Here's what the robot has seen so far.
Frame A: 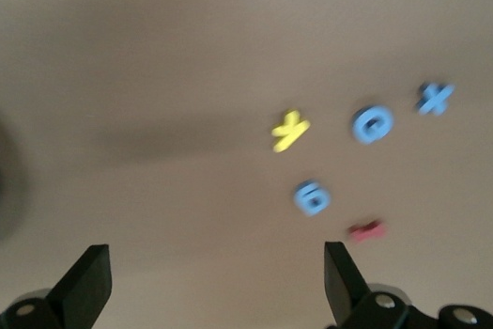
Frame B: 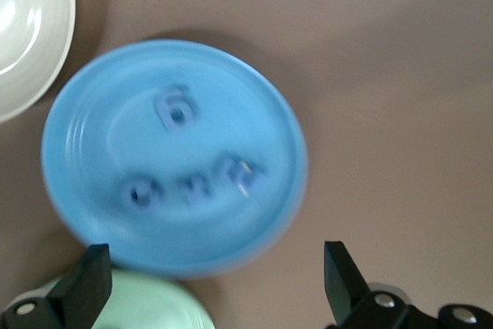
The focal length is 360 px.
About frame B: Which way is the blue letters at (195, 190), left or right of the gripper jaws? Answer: Left.
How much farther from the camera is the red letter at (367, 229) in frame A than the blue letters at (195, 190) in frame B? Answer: 6 centimetres.
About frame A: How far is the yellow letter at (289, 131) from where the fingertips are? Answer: 16 centimetres.
